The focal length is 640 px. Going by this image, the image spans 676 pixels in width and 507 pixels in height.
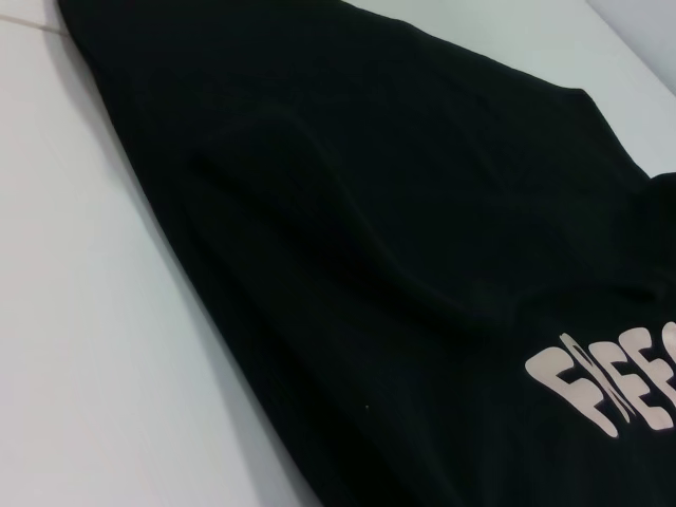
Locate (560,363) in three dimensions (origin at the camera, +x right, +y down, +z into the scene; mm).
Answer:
(112, 53, 317)

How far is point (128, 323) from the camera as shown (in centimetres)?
22.0

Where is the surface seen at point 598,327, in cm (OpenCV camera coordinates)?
(14.7, 3.9, 35.6)

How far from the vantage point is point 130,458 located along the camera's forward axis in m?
0.191

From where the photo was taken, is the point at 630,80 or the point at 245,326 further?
the point at 630,80

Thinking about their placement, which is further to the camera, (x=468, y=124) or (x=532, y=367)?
(x=468, y=124)

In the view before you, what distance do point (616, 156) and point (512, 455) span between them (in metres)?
0.402

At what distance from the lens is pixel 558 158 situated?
49.4 cm

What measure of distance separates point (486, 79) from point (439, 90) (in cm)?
8.4

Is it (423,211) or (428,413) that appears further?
(423,211)

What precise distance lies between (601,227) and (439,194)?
0.479 ft

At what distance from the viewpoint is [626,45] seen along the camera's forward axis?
956 millimetres

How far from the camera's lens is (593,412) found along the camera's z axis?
0.302m

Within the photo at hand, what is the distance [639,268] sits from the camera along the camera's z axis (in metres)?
0.429

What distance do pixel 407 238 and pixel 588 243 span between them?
153 mm

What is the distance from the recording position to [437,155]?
40.7 centimetres

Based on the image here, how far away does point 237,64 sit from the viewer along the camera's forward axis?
1.183 feet

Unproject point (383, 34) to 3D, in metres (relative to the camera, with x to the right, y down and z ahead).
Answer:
(0.039, -0.163, 0.474)

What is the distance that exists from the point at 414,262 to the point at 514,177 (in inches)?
5.86

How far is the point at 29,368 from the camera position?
192 mm

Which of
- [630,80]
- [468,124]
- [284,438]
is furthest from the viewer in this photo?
[630,80]

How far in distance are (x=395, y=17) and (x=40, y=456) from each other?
0.459m

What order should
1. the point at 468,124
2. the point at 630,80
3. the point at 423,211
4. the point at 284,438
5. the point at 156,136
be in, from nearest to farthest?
the point at 284,438
the point at 156,136
the point at 423,211
the point at 468,124
the point at 630,80
